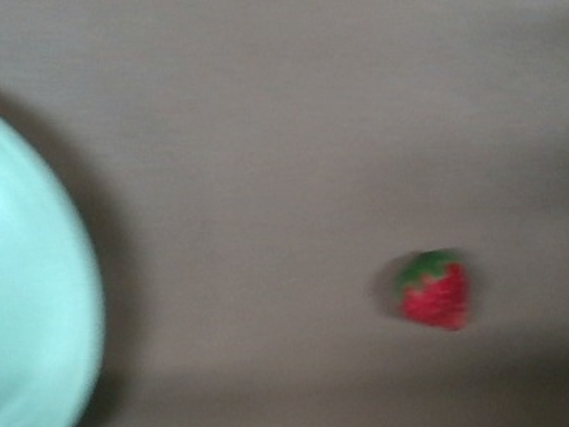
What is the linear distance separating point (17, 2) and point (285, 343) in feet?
0.60

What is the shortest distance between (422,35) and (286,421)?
0.604 feet

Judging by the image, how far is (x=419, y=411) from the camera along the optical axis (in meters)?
0.30

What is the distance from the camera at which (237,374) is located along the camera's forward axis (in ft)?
0.97

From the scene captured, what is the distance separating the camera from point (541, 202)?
0.28 meters

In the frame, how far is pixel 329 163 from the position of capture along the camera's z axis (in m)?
0.28

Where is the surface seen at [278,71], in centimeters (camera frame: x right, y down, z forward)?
(-0.2, -5.9, 28.1)

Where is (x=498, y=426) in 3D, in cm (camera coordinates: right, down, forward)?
(10.4, 10.3, 29.7)

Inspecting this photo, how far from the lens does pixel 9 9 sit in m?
0.28

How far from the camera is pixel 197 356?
295 millimetres

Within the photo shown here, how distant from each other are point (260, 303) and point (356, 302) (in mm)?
44

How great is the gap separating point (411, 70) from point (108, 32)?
12.8cm

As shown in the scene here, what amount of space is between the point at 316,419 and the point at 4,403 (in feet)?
0.48

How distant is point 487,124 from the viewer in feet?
0.93

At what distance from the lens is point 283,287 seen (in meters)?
0.29

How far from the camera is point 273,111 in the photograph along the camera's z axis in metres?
0.28

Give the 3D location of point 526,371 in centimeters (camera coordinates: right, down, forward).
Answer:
(11.6, 7.5, 29.4)

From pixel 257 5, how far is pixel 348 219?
9.7cm
